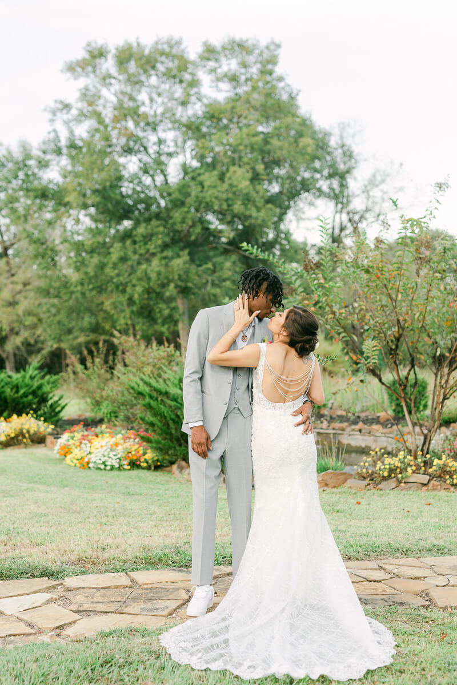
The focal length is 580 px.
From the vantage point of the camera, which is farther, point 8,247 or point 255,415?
point 8,247

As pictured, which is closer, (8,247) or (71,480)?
(71,480)

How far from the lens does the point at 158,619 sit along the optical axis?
3.10 m

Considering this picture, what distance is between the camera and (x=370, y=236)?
24.9 feet

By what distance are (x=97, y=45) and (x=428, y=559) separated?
77.6ft

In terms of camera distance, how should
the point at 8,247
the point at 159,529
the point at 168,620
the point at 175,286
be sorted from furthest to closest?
the point at 8,247 → the point at 175,286 → the point at 159,529 → the point at 168,620

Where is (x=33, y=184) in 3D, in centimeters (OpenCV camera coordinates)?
(-824, -669, 2472)

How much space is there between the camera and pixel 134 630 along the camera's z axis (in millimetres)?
2934

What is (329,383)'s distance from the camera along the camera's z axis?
46.8 ft

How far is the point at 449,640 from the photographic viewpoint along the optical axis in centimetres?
283

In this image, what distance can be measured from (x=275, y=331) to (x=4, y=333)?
1074 inches

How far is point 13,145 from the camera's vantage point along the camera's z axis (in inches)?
1164

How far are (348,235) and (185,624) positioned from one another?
5.60 m

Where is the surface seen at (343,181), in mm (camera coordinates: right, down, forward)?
(5282, -7379, 26766)

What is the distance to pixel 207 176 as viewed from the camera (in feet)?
67.1

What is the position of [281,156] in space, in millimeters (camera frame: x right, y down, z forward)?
(2068, -7277, 22828)

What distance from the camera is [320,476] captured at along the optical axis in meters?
7.28

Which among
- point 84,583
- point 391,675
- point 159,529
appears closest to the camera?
point 391,675

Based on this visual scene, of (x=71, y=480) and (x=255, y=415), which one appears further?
(x=71, y=480)

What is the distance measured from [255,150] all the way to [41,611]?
2079 centimetres

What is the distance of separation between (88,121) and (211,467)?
74.3 ft

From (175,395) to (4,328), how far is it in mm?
22066

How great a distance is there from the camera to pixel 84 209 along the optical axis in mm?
22375
